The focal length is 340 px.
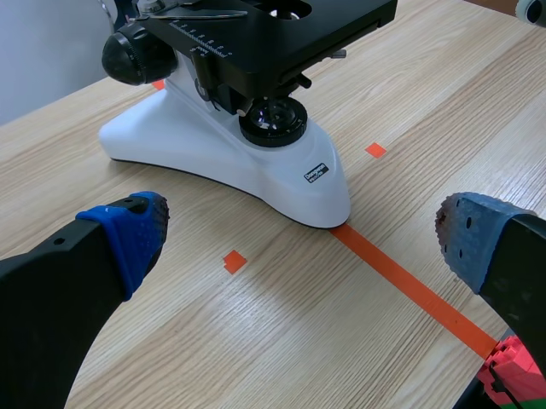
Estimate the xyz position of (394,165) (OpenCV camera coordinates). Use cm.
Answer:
(13.6, -5.2, 38.4)

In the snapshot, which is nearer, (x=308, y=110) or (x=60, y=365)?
(x=60, y=365)

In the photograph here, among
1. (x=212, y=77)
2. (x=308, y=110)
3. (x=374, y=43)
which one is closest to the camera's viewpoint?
(x=212, y=77)

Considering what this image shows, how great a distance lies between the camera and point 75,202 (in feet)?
1.233

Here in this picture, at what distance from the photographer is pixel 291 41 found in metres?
0.200

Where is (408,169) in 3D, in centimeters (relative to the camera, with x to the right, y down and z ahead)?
(15.0, -4.7, 38.0)

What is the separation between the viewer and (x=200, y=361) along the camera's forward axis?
27.1 cm

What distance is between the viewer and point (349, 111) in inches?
17.48

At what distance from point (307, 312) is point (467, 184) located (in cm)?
22.8

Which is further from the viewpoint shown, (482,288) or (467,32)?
(467,32)

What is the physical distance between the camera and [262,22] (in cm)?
21.4

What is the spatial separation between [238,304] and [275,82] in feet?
0.630

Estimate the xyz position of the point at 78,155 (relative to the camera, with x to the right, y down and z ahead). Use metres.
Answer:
(-0.249, -0.070, 0.420)

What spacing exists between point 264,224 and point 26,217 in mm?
263

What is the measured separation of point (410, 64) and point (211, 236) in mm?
397

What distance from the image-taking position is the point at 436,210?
0.346 meters

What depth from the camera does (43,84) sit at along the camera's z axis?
3.933 feet

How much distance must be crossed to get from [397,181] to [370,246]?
92 millimetres

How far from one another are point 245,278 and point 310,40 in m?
0.205

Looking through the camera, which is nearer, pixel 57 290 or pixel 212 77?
pixel 57 290

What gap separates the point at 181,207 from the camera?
0.364 m

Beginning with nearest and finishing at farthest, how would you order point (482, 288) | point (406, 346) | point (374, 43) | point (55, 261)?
point (55, 261) < point (482, 288) < point (406, 346) < point (374, 43)

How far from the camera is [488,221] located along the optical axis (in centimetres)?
8.8
